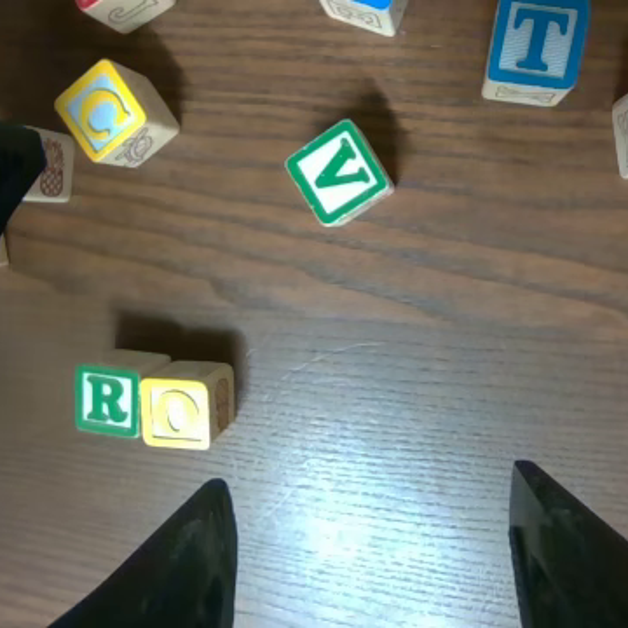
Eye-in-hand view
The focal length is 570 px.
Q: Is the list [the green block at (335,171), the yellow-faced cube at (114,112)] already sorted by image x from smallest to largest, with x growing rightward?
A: no
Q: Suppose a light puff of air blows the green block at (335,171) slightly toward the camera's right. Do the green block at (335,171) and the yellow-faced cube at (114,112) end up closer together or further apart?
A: further apart
